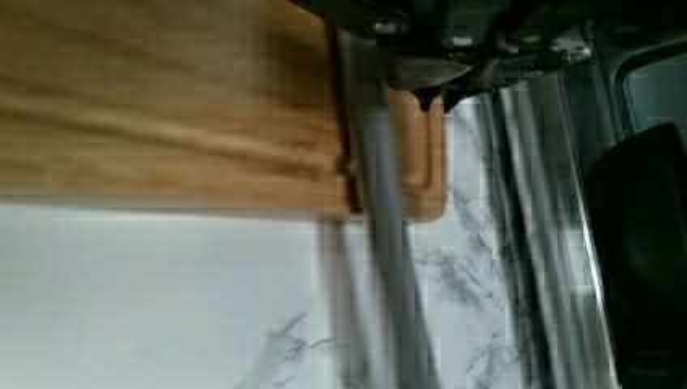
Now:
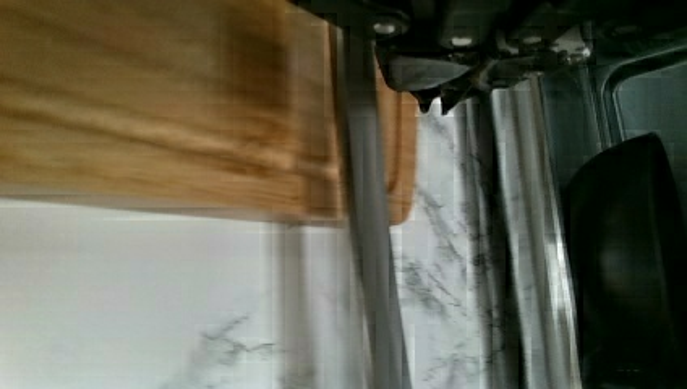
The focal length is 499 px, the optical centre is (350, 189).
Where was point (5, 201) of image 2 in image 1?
[84, 215]
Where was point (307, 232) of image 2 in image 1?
[350, 231]
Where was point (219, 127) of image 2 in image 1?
[271, 133]
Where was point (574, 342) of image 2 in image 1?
[606, 327]
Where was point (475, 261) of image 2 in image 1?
[502, 253]
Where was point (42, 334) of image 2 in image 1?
[124, 340]
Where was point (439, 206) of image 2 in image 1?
[467, 200]
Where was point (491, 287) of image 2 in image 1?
[520, 278]
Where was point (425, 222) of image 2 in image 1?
[455, 216]
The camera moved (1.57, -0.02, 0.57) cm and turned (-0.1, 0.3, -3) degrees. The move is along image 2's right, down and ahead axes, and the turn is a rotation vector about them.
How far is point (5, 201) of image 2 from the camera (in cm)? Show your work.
In image 1: (84, 215)
Lens distortion: small
Without the rotation = (84, 215) rotated by (0.1, -0.3, 3) degrees = (80, 200)
Disparity in x = 80 − 5 = 75 px
Pixels from centre = 80 − 350 = -270 px
Depth = (focal length × move right − pixels from centre × move ahead) / disparity = (499 × 1.57 − (-270) × 0.57) / 75 = (783.43 − (-153.9)) / 75 = 937.33 / 75 = 12.5 cm
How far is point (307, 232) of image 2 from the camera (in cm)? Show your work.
In image 1: (350, 231)
Lens distortion: small
Without the rotation = (350, 231) rotated by (0.1, -0.3, 3) degrees = (345, 230)
Disparity in x = 345 − 307 = 38 px
Pixels from centre = 345 − 350 = -5 px
Depth = (focal length × move right − pixels from centre × move ahead) / disparity = (499 × 1.57 − (-5) × 0.57) / 38 = (783.43 − (-2.85)) / 38 = 786.28 / 38 = 20.7 cm
